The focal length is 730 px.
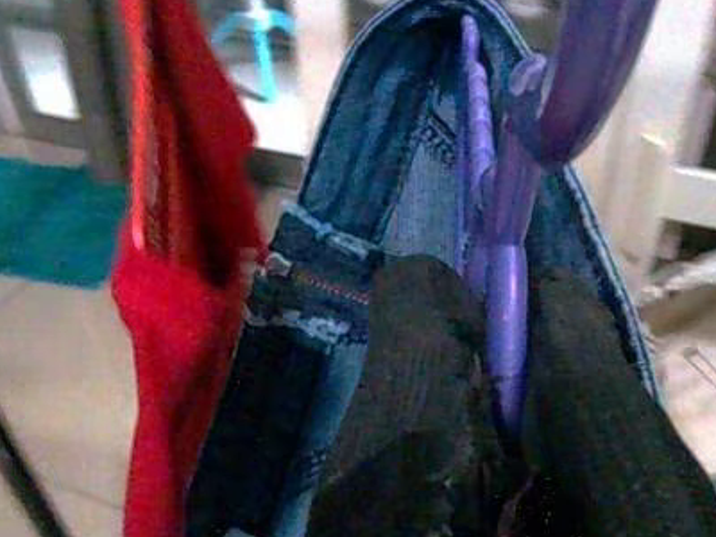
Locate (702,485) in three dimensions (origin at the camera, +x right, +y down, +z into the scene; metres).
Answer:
(0.031, 0.019, 0.062)

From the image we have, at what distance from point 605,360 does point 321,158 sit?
135 mm

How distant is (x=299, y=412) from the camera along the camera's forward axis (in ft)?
0.710

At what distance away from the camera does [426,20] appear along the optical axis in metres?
0.161

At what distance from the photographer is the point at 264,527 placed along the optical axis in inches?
8.39

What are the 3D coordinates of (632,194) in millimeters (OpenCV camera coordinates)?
(290, -78, 730)

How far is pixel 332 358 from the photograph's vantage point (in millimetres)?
215

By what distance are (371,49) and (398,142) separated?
0.027 metres

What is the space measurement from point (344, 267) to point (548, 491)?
145 millimetres

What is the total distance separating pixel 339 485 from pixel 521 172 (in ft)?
0.116

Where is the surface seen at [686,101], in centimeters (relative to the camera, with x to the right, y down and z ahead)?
(32.0, -16.3, 66.4)

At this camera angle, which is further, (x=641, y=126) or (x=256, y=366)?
(x=641, y=126)

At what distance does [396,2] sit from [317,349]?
0.103 meters

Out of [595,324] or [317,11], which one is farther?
[317,11]

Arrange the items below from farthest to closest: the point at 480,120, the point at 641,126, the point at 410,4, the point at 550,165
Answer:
the point at 641,126
the point at 410,4
the point at 480,120
the point at 550,165

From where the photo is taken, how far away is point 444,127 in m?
0.177

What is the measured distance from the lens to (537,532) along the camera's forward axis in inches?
2.58

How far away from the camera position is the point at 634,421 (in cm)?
6.5

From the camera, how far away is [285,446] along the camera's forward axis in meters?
0.215

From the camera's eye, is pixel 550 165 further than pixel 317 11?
No

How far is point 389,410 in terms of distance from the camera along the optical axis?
66 millimetres

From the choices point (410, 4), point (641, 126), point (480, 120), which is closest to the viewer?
point (480, 120)
